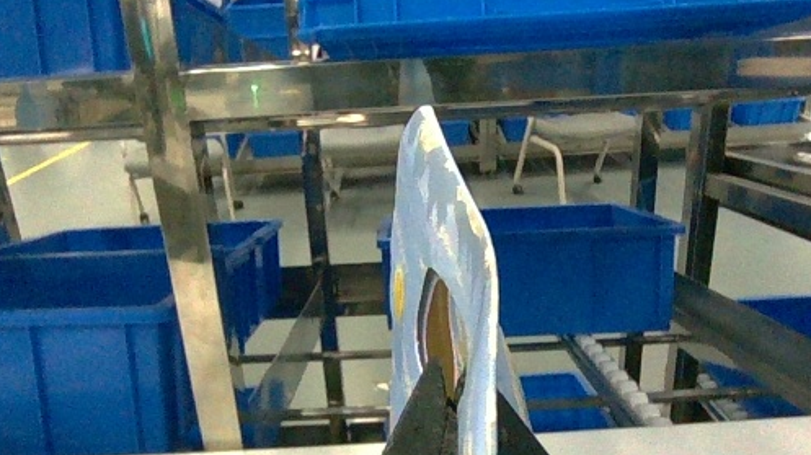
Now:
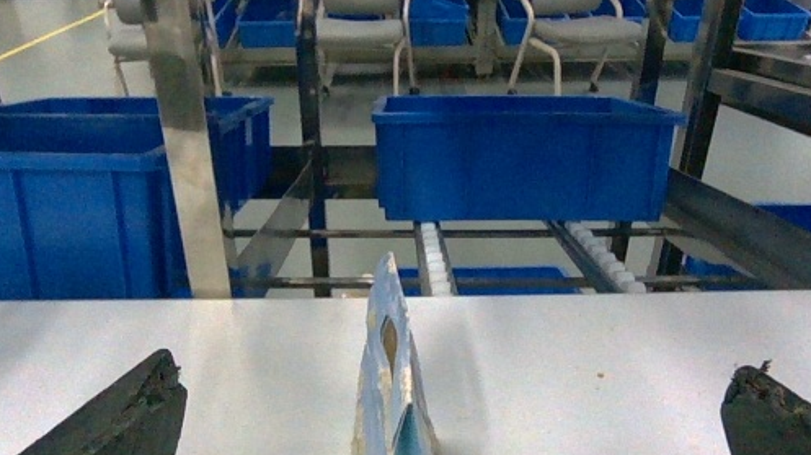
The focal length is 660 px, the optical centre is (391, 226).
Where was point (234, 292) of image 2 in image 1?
[245, 438]
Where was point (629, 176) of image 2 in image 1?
[635, 288]
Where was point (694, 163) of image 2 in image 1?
[700, 263]
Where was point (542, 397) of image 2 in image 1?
out of view
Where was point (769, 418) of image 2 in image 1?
on the gripper
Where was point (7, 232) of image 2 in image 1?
[22, 386]
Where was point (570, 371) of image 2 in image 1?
out of view
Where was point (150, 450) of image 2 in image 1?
on the gripper
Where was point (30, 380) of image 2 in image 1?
out of view
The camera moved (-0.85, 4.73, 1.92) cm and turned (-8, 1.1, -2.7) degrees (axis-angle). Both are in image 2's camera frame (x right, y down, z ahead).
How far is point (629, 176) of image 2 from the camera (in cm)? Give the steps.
Match in image 1: (635, 288)
Lens distortion: small
Without the rotation = (635, 288) rotated by (8, -1.1, 2.7) degrees = (619, 207)
Parallax in y = 207 − 176 = 31 px
Pixels from centre = 207 − 226 = -19 px
Depth = (focal length × move down − pixels from centre × move ahead) ÷ parallax = (660 × 4.73 − (-19) × 1.92) ÷ 31 = (3121.8 − (-36.48)) ÷ 31 = 3158.28 ÷ 31 = 101.9 cm
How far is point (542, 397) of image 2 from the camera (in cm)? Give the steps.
Match in image 1: out of view, so can't triangulate
Depth ≈ 49.5 cm
